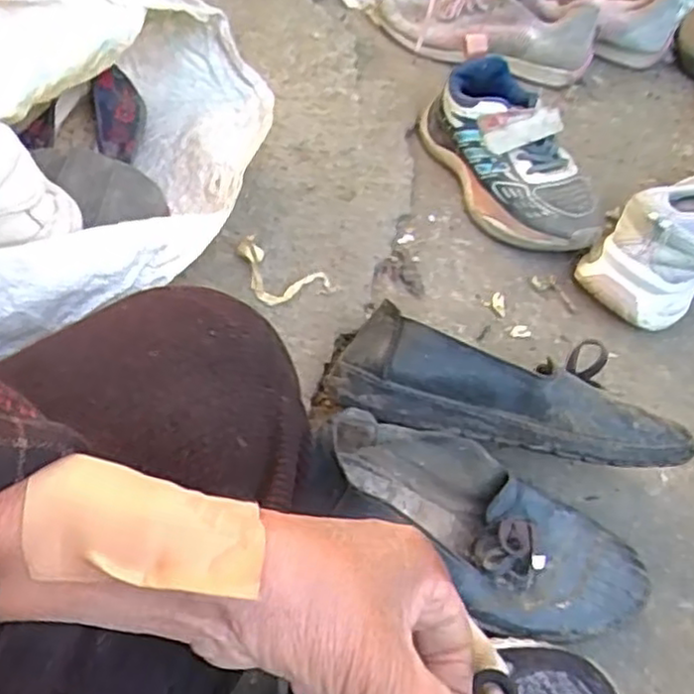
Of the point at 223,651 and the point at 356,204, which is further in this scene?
the point at 356,204

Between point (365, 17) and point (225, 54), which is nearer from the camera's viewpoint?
point (225, 54)

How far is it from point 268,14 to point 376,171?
0.863ft

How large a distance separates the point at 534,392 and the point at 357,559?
0.765 feet

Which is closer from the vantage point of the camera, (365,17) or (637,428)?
(637,428)

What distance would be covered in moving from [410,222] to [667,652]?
0.378 m

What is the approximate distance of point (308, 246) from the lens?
587 mm

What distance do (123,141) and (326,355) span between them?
23.0 cm

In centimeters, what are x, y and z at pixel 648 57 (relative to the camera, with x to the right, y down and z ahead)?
(33.8, -32.3, 81.2)

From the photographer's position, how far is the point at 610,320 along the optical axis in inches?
22.73

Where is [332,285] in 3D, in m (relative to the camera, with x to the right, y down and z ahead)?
(-0.011, -0.048, 0.559)

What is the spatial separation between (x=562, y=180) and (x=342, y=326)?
0.229 metres

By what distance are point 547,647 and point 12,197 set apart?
381mm

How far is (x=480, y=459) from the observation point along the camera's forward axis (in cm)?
45.2

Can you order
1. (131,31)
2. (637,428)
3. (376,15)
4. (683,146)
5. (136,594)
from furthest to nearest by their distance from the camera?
(376,15)
(683,146)
(131,31)
(637,428)
(136,594)

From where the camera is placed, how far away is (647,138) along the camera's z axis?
2.434 feet

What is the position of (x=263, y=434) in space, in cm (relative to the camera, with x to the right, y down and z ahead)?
(-3.5, 3.7, 30.5)

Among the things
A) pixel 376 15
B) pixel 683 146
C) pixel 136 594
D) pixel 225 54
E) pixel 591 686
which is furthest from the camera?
pixel 376 15

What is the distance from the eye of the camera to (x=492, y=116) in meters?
0.624

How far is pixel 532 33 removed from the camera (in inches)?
29.42

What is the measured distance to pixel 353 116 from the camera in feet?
2.267

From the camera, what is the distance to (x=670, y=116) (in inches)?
30.16

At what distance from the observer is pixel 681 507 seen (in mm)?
491
